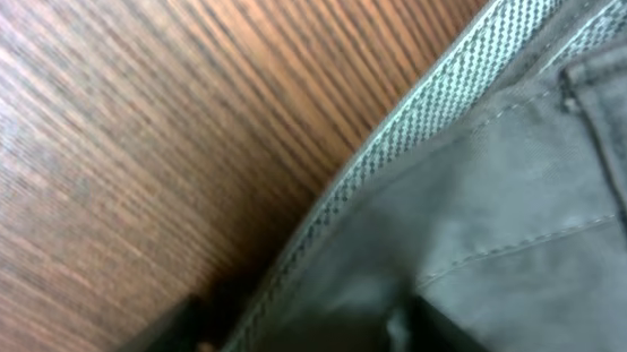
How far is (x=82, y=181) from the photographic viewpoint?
0.264ft

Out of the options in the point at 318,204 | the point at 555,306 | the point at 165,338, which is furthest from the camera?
the point at 555,306

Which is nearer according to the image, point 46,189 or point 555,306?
point 46,189

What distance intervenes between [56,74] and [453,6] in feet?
0.289

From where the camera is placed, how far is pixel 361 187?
0.088 meters

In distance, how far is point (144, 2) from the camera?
73 millimetres

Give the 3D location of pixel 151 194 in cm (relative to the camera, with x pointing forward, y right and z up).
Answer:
(8.5, -3.8, -0.4)

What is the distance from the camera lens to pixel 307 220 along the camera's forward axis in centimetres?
9.2

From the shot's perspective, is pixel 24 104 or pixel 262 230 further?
pixel 262 230

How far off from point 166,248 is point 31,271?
0.031m

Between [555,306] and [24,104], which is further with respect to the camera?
[555,306]

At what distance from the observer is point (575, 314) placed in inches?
4.54

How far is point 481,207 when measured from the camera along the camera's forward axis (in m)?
0.096

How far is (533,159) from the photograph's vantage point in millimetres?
94

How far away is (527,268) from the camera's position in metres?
0.106

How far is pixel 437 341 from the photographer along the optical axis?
0.072 metres

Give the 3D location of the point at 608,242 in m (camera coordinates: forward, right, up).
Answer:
(0.108, 0.087, -0.020)

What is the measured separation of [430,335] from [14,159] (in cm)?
9.5

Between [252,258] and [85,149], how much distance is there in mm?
47

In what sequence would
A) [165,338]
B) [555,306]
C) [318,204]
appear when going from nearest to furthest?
[165,338] → [318,204] → [555,306]

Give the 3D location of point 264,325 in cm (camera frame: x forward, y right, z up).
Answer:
(8.8, -1.2, -3.6)

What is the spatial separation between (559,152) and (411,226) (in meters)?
0.043

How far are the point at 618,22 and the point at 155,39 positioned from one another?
4.09 inches
